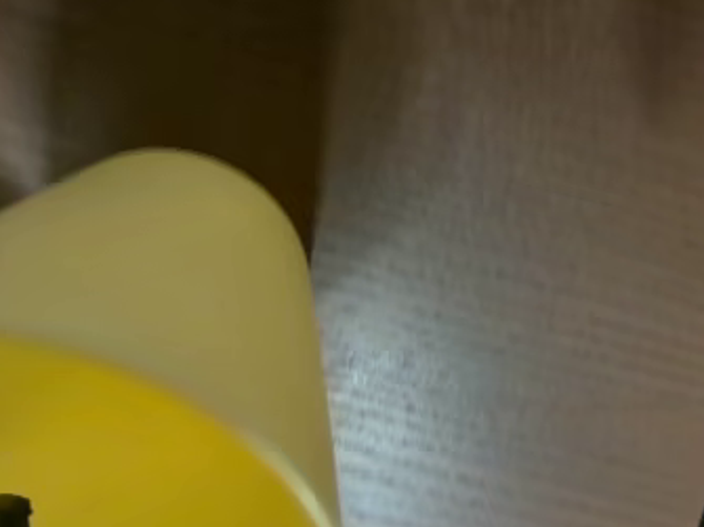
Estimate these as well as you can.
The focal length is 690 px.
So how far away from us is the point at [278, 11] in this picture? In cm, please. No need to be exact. Maybe 13 cm.
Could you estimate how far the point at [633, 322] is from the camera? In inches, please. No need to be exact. That's 6 in.
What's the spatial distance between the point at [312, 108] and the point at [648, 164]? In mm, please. It comes to 69 mm.
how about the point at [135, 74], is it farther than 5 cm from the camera yes
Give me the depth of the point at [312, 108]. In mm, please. It's 136 mm away.
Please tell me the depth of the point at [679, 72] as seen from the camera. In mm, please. 131 mm or so.
